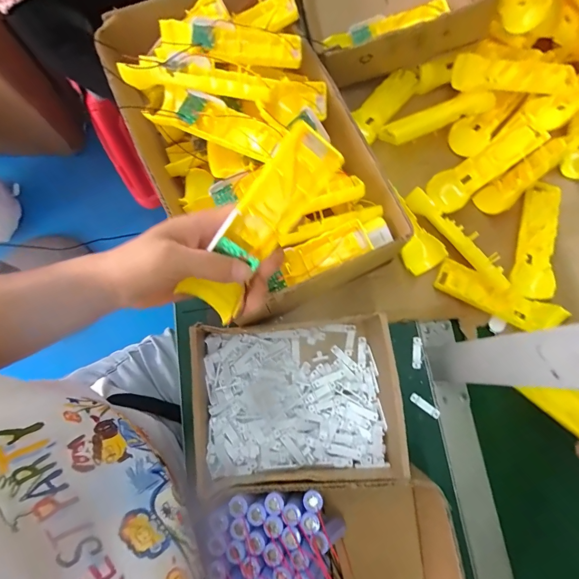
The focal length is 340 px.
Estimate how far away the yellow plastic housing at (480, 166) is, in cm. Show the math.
Endpoints: (434, 203), (531, 126)
Actual span ~ 16.4 cm
Apparent span = sqrt((531 - 434)**2 + (203 - 126)**2) = 124 px
Distance from the camera = focal length * actual span / apparent span = 340 * 16.4 / 124 = 45.0 cm
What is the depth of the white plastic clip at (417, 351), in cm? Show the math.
Endpoints: (417, 336), (417, 370)
Actual span ~ 4.1 cm
Apparent span = 370 - 336 = 34 px
Distance from the camera = focal length * actual span / apparent span = 340 * 4.1 / 34 = 41.0 cm
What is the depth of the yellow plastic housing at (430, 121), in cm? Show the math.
Endpoints: (379, 139), (494, 94)
Actual span ~ 16.7 cm
Apparent span = sqrt((494 - 379)**2 + (139 - 94)**2) = 123 px
Distance from the camera = focal length * actual span / apparent span = 340 * 16.7 / 123 = 46.2 cm
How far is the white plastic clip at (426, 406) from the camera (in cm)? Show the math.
Endpoints: (410, 395), (439, 416)
Actual span ~ 4.4 cm
Apparent span = sqrt((439 - 410)**2 + (416 - 395)**2) = 36 px
Distance from the camera = focal length * actual span / apparent span = 340 * 4.4 / 36 = 41.6 cm
